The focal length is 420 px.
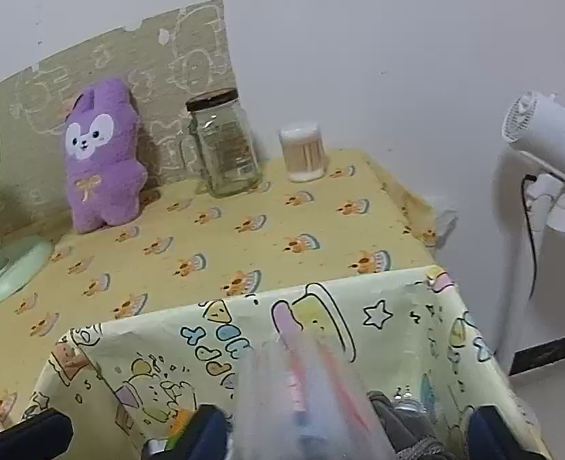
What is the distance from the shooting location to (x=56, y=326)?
388 mm

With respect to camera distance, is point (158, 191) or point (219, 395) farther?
point (158, 191)

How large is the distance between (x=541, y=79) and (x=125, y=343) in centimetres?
76.5

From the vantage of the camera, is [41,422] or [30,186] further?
[30,186]

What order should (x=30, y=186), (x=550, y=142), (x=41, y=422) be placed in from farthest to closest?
(x=30, y=186), (x=550, y=142), (x=41, y=422)

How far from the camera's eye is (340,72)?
622 mm

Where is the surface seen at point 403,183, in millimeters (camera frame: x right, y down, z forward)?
(207, -84, 711)

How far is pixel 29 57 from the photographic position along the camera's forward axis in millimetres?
560

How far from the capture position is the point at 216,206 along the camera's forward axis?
1.805 ft

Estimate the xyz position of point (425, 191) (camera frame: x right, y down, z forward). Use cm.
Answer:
(25.1, -7.3, 71.8)

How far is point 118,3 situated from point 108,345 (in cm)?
57.0

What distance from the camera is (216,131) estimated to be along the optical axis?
53.6cm

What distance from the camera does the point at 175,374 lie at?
0.639 ft

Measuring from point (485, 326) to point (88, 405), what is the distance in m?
0.905

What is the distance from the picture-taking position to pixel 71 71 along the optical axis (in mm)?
584

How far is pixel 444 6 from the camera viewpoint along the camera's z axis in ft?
1.878

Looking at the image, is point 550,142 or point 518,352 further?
point 518,352

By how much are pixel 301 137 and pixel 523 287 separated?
48.6cm

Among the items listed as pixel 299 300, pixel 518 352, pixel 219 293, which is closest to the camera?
pixel 299 300

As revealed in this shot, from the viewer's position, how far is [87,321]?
382 mm

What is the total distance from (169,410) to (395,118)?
0.585m

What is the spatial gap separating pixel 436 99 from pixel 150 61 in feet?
1.502

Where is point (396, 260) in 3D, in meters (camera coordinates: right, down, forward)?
(0.099, 0.026, 0.358)
